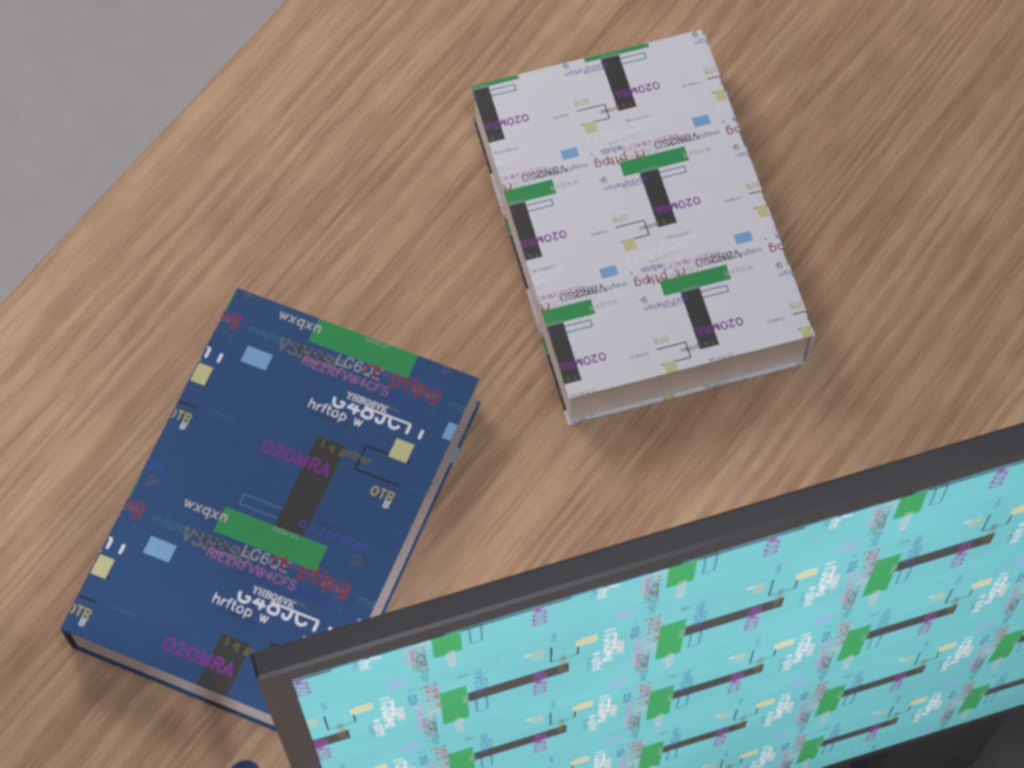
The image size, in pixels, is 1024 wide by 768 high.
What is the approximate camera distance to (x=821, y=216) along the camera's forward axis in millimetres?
1207

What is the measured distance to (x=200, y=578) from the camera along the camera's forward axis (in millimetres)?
1096

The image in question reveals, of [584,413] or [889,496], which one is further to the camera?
[584,413]

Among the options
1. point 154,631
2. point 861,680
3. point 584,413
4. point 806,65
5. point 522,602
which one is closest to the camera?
point 522,602

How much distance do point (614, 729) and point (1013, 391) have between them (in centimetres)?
46.4

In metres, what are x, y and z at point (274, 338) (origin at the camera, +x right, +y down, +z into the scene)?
(-0.120, -0.023, 1.148)

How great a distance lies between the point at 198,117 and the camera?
1.24 metres

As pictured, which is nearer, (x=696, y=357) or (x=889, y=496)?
(x=889, y=496)

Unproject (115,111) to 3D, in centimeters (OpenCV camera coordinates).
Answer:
(-35.7, -24.5, 205.2)

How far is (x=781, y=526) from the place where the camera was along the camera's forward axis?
0.63 metres

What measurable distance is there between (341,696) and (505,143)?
0.58m

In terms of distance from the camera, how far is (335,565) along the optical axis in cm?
109.8

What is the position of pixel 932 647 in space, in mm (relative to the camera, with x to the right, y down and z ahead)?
(149, 93, 806)

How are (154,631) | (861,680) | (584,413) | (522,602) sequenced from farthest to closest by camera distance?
(584,413)
(154,631)
(861,680)
(522,602)

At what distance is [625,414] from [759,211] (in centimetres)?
12.5

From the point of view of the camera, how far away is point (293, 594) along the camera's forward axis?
1092mm

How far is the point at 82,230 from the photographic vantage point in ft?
3.97

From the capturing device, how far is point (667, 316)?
114.7 centimetres

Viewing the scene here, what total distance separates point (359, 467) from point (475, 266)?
0.14 meters

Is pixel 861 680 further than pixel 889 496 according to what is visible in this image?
Yes

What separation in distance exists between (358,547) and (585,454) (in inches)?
5.13

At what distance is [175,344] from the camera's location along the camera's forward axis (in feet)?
3.88

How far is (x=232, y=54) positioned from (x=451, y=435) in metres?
1.03
